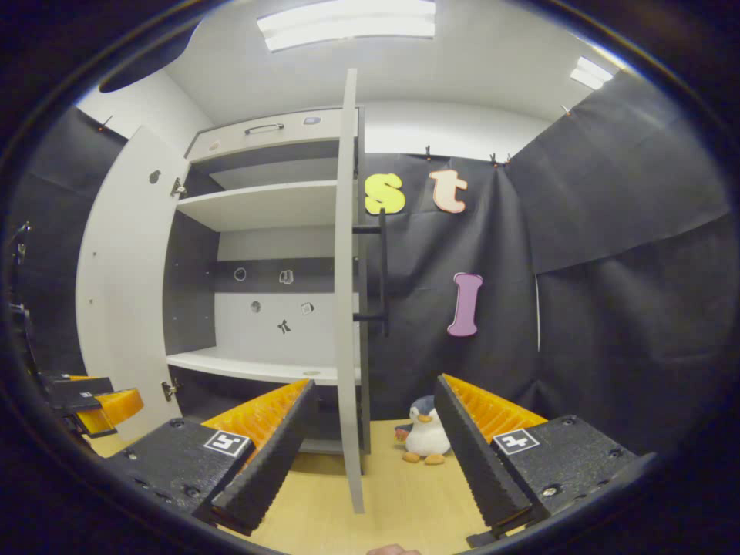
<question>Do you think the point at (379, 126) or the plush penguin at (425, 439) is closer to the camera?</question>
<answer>The plush penguin at (425, 439).</answer>
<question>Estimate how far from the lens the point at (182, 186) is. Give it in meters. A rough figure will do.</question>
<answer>0.48 m.</answer>
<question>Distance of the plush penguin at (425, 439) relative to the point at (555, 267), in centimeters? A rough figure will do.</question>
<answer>85 cm.</answer>
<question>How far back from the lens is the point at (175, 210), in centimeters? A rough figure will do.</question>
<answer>48 cm.</answer>
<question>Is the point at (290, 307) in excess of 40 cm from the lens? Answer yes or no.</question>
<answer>Yes.</answer>
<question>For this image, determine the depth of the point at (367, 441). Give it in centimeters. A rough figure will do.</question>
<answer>41 cm.</answer>
